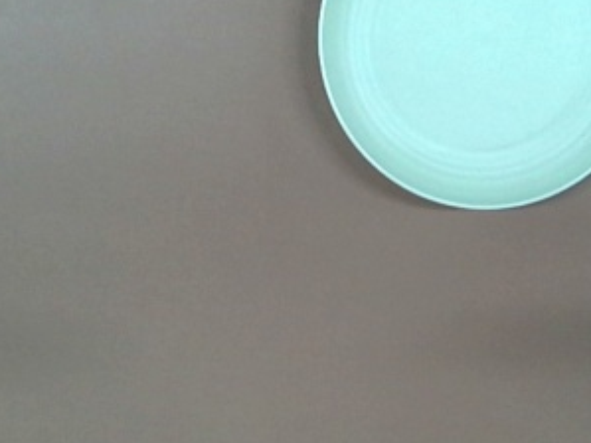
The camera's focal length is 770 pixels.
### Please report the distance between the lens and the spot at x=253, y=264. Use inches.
The spot at x=253, y=264 sits about 22.0 inches away.

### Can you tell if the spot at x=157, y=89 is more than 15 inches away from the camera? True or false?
True

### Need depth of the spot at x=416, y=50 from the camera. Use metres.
The spot at x=416, y=50 sits about 0.509 metres away.

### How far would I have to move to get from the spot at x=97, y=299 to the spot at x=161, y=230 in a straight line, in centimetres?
My estimate is 7.2 centimetres.

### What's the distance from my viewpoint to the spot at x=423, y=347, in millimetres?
Around 557 millimetres.

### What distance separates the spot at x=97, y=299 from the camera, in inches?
Its depth is about 22.6 inches.

